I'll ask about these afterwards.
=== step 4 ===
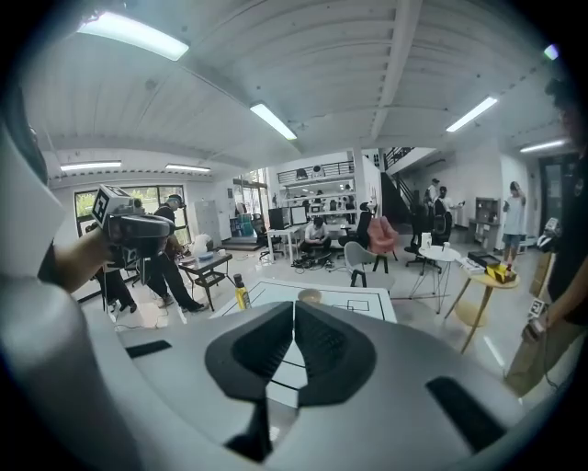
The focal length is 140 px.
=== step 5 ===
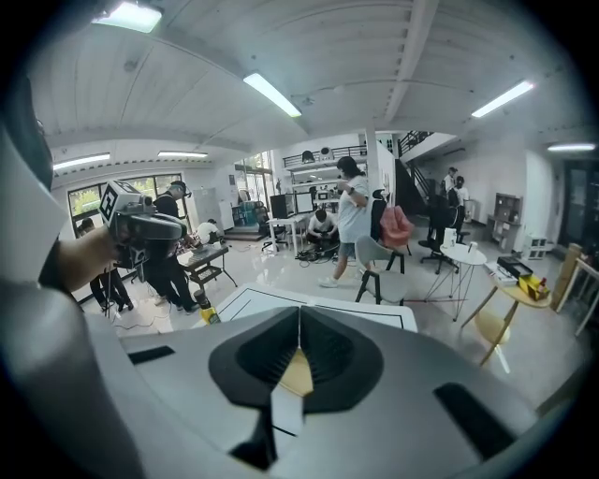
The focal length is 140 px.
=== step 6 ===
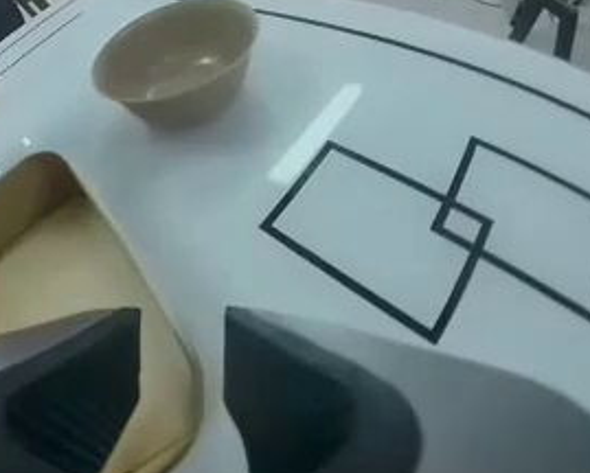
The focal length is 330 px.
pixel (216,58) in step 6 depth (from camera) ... 0.2 m
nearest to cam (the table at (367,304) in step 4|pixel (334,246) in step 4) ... the table at (367,304) in step 4
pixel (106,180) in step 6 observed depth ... 0.2 m
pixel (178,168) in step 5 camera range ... 3.5 m
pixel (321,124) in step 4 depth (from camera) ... 2.4 m
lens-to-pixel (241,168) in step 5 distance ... 5.5 m
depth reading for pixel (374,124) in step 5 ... 2.5 m
